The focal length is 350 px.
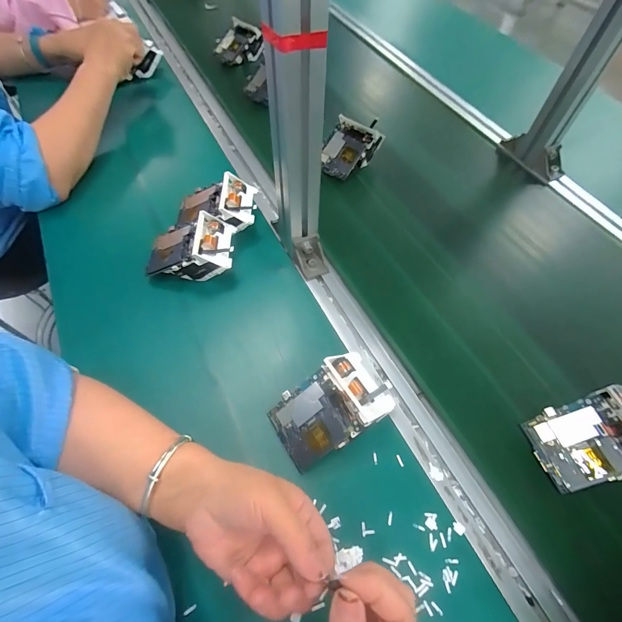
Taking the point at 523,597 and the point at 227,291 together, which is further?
the point at 227,291

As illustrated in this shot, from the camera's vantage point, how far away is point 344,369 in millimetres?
354

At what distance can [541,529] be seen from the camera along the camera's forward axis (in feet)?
1.21

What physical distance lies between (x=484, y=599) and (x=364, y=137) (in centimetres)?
58.6

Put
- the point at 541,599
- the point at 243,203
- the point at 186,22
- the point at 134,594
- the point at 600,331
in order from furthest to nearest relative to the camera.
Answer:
the point at 186,22, the point at 600,331, the point at 243,203, the point at 541,599, the point at 134,594

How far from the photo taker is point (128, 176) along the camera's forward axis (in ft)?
1.94

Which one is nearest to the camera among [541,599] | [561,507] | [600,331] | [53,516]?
[53,516]

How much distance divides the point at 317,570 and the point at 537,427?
0.27 metres

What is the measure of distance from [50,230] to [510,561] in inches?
27.96

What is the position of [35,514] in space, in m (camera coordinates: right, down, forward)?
(-0.143, 0.106, 0.180)

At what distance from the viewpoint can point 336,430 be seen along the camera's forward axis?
33.1 cm

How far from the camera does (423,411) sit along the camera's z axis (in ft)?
1.26

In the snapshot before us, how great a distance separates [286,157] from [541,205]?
478 millimetres

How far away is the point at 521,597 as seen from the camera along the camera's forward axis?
1.001 ft

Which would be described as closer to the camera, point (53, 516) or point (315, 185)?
point (53, 516)

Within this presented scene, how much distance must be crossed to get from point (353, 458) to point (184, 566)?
17.9cm

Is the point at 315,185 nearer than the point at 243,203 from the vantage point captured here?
Yes

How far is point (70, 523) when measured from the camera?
192 mm

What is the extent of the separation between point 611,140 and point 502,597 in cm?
198.4

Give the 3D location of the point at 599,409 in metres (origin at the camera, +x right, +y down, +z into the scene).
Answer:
(0.283, 0.097, 0.340)

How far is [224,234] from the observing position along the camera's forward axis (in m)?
0.46

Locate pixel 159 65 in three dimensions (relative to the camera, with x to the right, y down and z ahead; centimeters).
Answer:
(-31.0, -50.2, 70.7)

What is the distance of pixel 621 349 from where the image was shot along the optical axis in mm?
587
